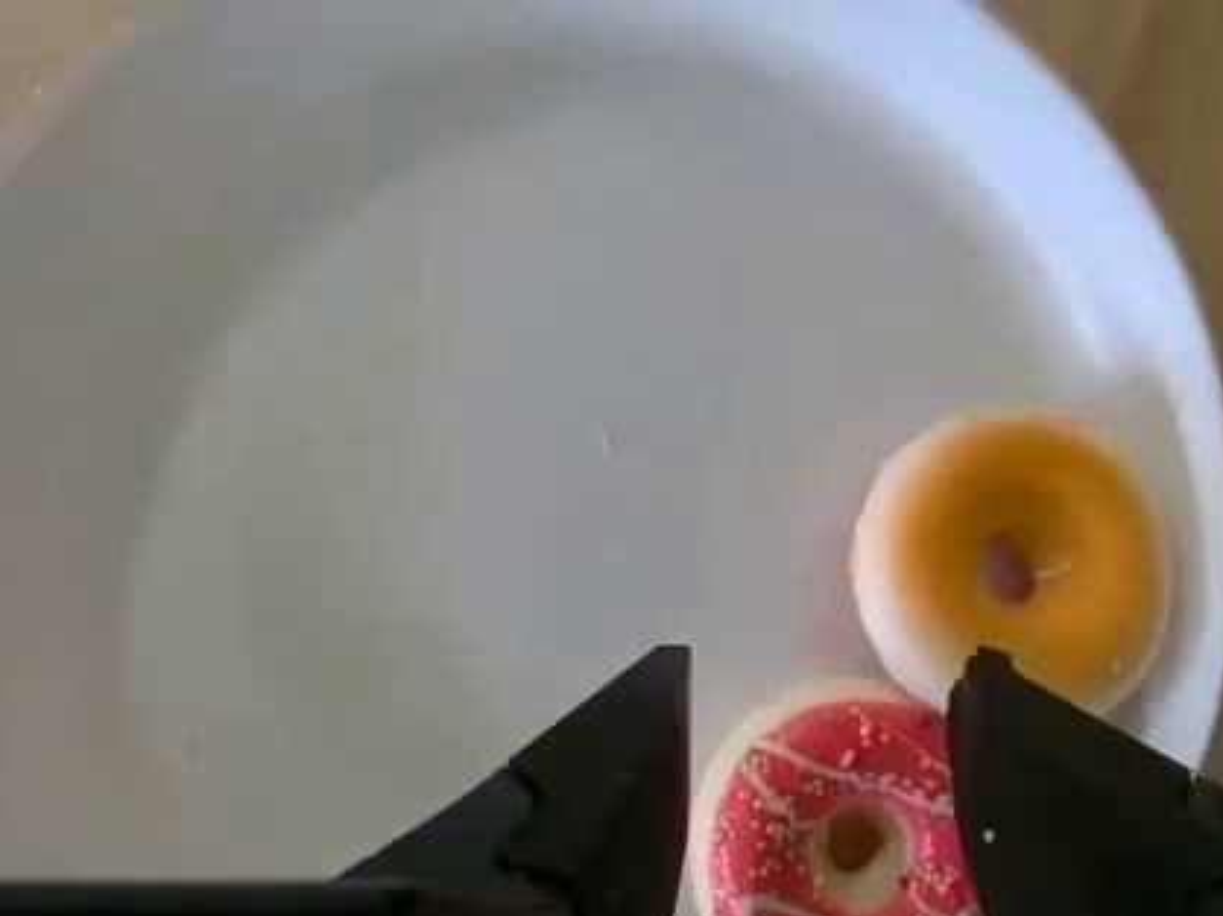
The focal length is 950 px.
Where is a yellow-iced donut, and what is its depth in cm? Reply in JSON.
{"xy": [1013, 560], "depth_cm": 15.0}
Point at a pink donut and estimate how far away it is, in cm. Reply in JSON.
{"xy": [832, 882], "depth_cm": 14.8}
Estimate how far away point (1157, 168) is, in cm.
17.0
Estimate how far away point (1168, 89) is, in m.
0.171
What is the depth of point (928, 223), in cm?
16.1
